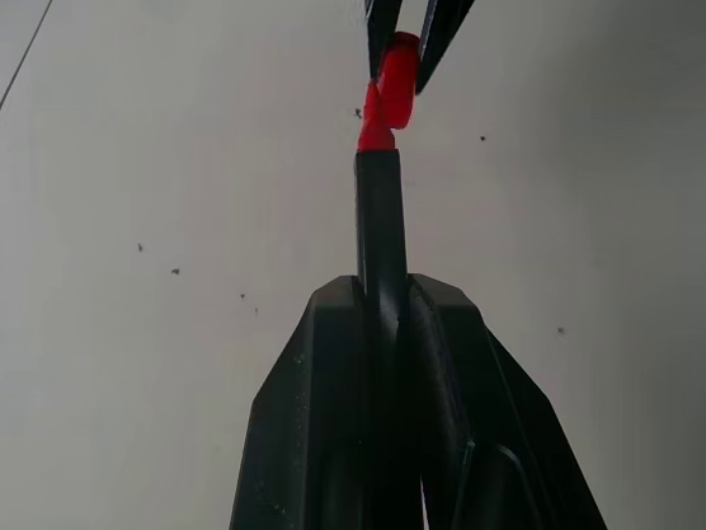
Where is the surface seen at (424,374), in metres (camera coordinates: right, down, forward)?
(0.011, 0.016, 0.075)

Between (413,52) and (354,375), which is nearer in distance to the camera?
(354,375)

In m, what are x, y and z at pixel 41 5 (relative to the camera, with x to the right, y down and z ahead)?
(-0.156, -0.130, 0.239)

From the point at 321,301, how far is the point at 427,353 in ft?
0.057

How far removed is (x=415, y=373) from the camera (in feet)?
0.259

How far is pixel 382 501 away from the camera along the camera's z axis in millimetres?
74

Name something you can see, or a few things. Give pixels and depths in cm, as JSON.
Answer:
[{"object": "marker", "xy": [380, 212], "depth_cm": 9.6}, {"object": "cap", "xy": [399, 74], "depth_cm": 11.4}]

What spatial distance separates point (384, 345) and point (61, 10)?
255mm

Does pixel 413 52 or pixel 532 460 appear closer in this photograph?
pixel 532 460

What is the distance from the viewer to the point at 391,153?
101 mm

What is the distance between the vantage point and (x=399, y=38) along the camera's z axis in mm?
116

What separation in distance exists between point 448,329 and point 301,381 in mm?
22

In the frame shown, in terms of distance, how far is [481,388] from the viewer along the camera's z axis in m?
0.065

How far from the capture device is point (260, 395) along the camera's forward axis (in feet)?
0.220

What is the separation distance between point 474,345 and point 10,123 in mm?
222

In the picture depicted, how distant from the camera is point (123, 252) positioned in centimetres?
17.2

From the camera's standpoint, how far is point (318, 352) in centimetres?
6.7
